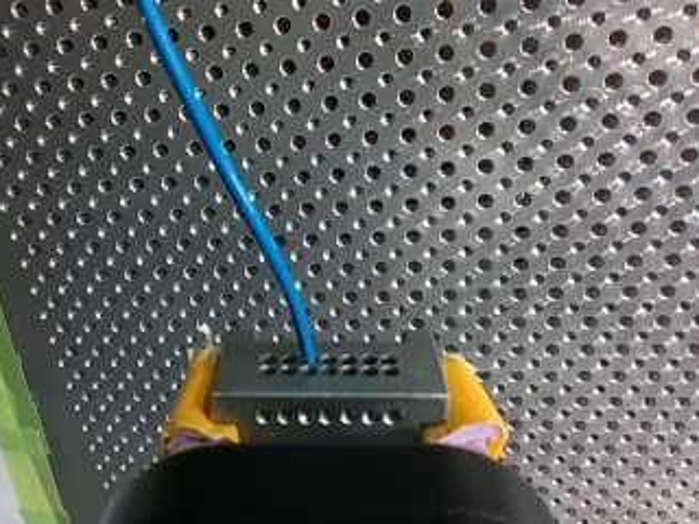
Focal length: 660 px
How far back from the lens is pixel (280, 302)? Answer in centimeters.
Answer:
About 41.6 centimeters.
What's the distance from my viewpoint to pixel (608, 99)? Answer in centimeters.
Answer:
About 33.7 centimeters.
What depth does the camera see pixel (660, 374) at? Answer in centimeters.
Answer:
About 41.0 centimeters.
